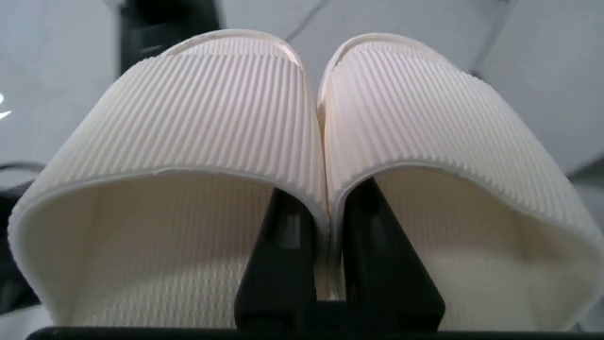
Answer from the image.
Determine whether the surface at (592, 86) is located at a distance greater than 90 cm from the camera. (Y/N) N
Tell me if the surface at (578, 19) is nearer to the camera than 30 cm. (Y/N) N
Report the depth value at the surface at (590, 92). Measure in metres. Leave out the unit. 0.433
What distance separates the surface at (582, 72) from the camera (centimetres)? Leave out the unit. 43.5
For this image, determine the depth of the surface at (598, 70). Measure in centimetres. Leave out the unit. 41.4
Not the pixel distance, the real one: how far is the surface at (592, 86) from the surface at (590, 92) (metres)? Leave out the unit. 0.008
